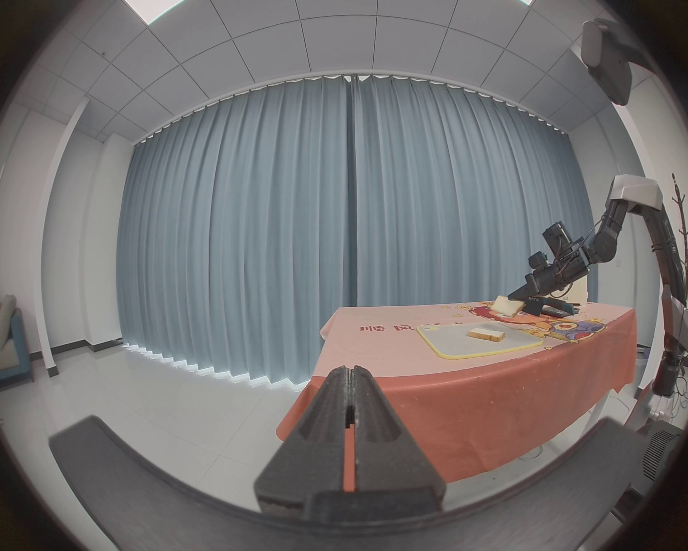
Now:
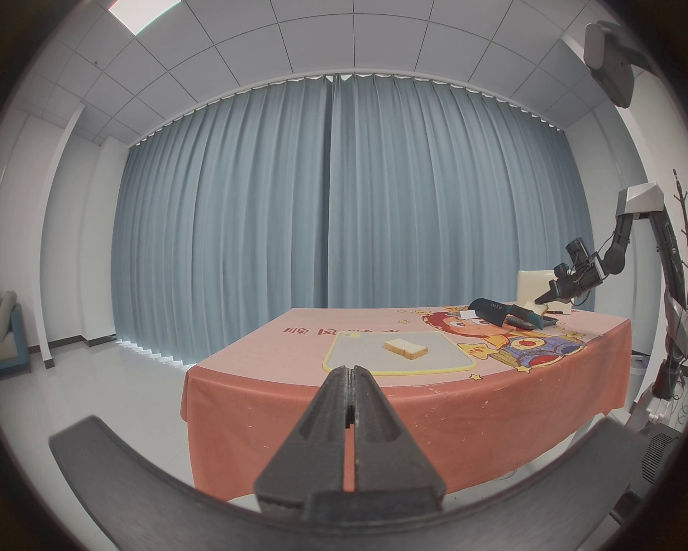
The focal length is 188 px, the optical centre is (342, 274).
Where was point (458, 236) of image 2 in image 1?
[476, 236]
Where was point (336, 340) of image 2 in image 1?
[423, 334]
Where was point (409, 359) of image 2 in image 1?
[495, 342]
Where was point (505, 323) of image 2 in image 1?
[541, 313]
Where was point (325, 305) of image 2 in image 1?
[356, 303]
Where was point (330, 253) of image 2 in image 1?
[359, 252]
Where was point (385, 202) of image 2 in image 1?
[410, 202]
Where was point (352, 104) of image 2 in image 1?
[373, 105]
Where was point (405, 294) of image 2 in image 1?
[430, 291]
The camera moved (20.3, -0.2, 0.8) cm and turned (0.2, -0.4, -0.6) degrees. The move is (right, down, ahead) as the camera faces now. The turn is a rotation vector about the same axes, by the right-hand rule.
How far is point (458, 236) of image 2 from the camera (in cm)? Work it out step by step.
Match in image 1: (476, 236)
Lens distortion: too large to triangulate
Estimated depth ≈ 125.7 cm
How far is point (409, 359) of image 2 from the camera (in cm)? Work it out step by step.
Match in image 1: (495, 342)
Lens distortion: too large to triangulate
Estimated depth ≈ 30.0 cm
